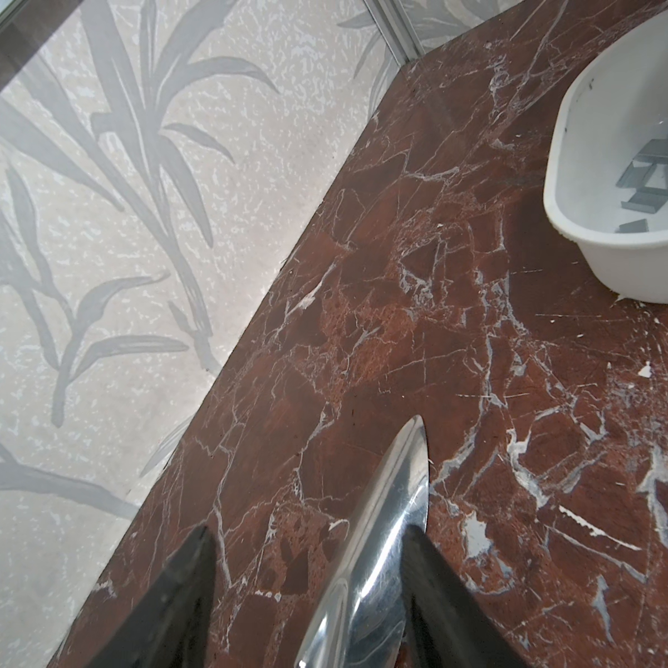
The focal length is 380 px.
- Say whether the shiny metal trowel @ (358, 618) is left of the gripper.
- No.
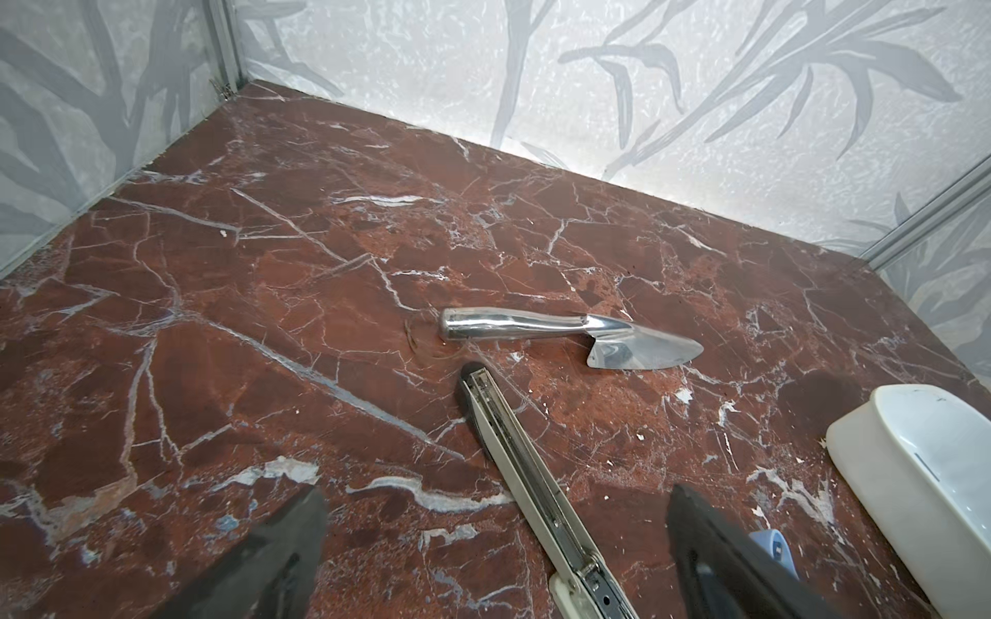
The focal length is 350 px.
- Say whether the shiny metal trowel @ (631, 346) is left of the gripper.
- No.
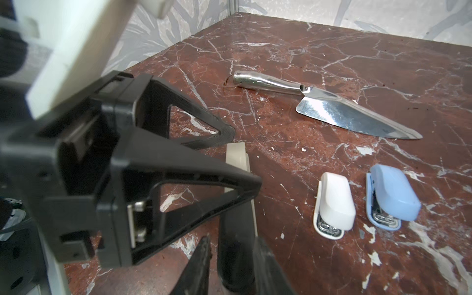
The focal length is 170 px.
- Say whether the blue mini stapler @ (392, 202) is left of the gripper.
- No.
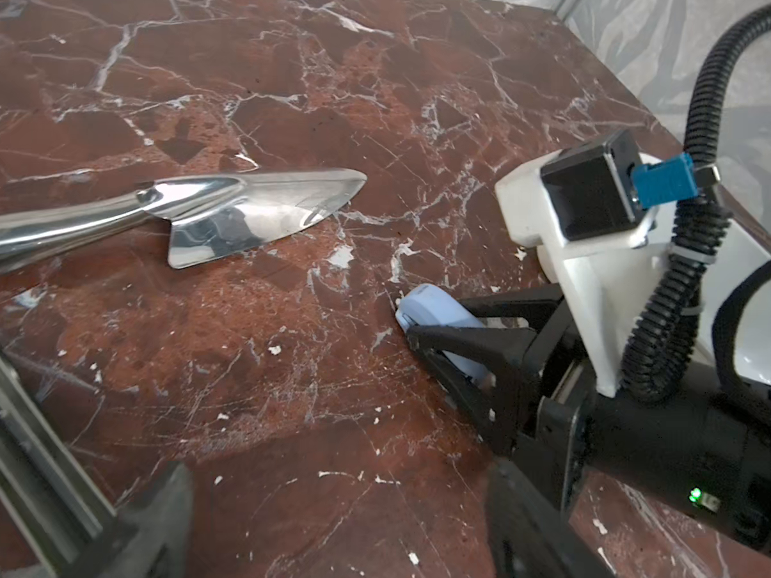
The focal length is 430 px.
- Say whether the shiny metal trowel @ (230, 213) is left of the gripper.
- Yes.
